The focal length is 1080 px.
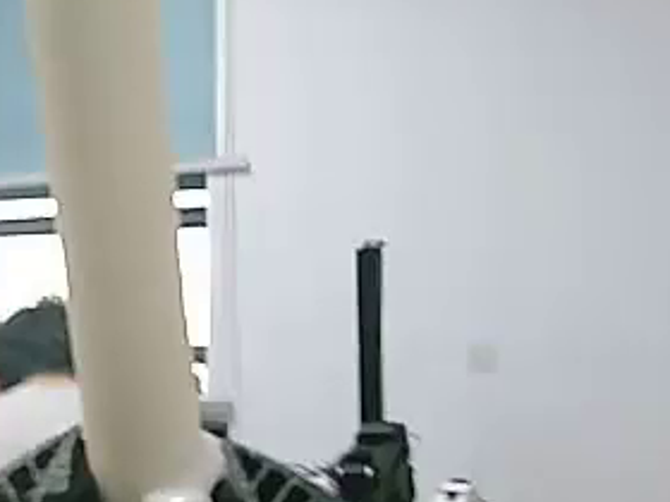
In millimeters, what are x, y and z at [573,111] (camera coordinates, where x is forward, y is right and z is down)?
(2057, 441, -259)

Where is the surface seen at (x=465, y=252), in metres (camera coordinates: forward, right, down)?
(2.101, 0.250, 0.003)

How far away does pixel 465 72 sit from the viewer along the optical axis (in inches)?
84.19

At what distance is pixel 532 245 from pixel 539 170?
0.461 feet

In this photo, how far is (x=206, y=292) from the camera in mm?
2284

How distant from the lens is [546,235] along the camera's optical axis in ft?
6.719

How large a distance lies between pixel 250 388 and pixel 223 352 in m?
0.096

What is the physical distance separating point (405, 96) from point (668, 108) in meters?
0.493

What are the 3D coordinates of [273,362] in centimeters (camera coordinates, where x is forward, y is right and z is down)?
(221.7, -12.6, 23.0)

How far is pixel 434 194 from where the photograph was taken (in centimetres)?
213.6

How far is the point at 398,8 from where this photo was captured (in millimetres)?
2196

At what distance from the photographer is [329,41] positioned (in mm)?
2238

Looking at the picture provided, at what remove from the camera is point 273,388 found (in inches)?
86.97

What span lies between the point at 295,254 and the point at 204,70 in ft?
1.464

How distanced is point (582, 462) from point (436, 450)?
10.60 inches

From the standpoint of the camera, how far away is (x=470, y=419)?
205.9 cm

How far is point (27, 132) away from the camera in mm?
2414

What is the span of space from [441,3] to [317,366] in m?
0.763
